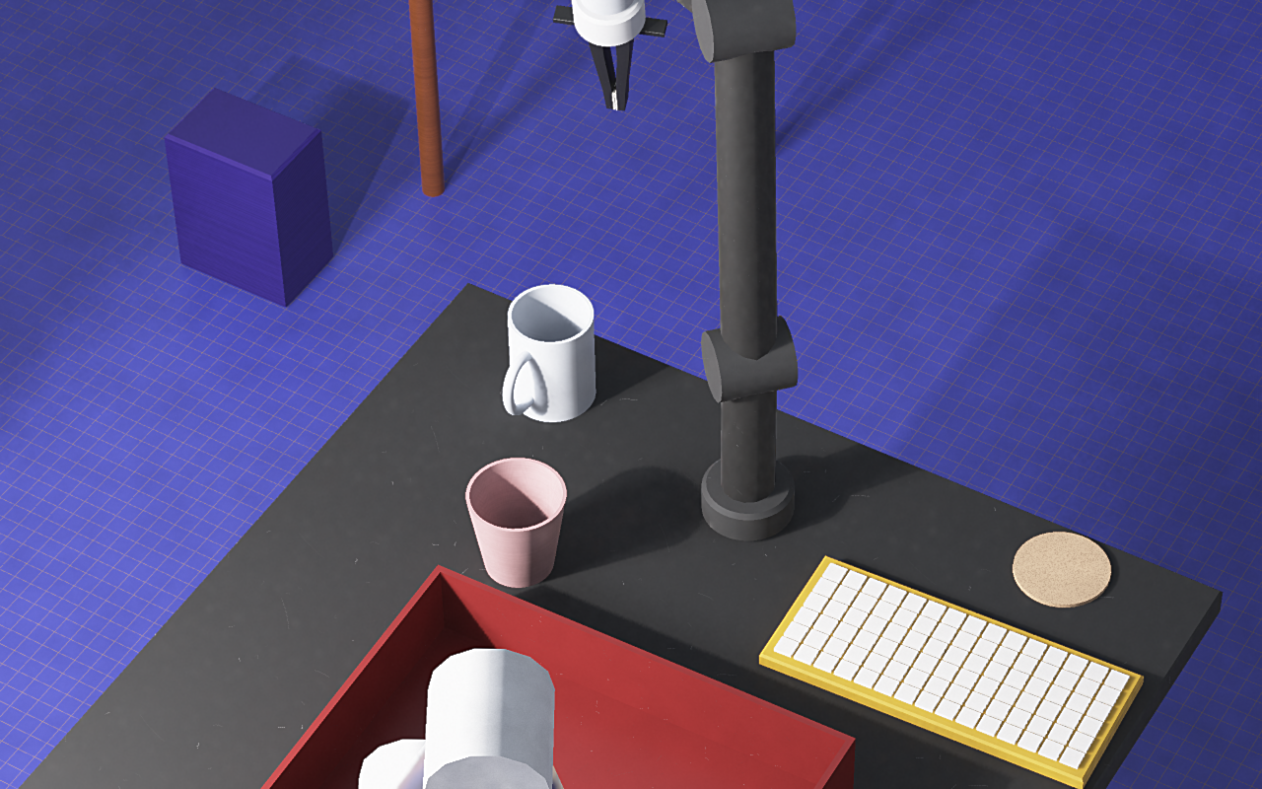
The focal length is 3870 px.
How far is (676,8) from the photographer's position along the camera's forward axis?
16.323ft

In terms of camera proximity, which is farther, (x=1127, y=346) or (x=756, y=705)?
(x=1127, y=346)

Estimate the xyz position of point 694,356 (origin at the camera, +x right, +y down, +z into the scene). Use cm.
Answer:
(7.4, -4.4, 453.3)

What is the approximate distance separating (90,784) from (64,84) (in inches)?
71.29

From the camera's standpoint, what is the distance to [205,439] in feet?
14.599

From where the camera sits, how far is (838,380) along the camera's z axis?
4.502 metres

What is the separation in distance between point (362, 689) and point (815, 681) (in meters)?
0.387

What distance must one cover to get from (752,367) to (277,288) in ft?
4.574

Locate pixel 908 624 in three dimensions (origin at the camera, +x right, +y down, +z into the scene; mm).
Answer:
(239, 198, 3335)

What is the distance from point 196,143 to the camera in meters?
4.491

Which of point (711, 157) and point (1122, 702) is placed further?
point (711, 157)

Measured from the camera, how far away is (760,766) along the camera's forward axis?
3246 mm

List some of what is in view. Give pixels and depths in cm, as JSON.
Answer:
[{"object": "mug", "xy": [550, 354], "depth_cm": 347.3}, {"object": "cup", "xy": [517, 519], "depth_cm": 342.0}]

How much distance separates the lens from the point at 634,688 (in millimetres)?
3275

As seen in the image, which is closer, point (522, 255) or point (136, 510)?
point (136, 510)

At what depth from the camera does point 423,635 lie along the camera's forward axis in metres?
3.324

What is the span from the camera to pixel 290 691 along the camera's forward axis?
331.4cm

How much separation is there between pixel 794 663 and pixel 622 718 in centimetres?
15.5
